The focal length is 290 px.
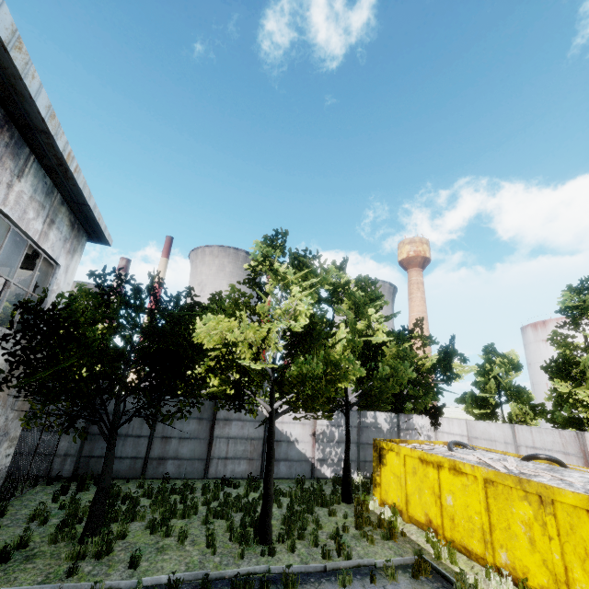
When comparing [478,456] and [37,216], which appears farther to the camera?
[478,456]

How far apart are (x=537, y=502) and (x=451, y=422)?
12428 mm

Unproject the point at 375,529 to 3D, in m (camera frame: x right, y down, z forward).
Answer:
(2.87, 8.27, 10.36)

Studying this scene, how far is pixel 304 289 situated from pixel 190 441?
10625mm

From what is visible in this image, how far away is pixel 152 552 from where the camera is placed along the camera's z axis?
25.9 ft

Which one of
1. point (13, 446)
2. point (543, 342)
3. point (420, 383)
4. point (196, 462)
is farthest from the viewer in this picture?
point (543, 342)

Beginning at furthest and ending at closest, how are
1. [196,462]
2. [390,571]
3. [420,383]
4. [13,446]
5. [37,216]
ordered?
[420,383] → [196,462] → [13,446] → [37,216] → [390,571]

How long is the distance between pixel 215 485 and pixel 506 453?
13043 millimetres

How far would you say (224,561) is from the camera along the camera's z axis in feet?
25.3

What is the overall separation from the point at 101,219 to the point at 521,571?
17039 mm

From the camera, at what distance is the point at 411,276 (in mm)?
69688

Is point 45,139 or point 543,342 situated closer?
point 45,139

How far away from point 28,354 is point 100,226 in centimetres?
667

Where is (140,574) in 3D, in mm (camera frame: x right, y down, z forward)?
(-3623, 6587, 6922)

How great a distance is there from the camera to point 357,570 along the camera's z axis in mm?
7820

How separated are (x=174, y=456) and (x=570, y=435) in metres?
18.1

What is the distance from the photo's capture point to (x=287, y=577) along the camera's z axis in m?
7.26

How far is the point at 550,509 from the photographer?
7.03 m

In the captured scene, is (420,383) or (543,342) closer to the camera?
(420,383)

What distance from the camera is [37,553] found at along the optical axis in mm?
7438

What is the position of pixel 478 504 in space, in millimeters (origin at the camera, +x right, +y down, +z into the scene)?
(5465, 6259, 8766)

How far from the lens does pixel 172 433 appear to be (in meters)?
14.9

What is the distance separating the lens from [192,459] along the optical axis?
14.9m
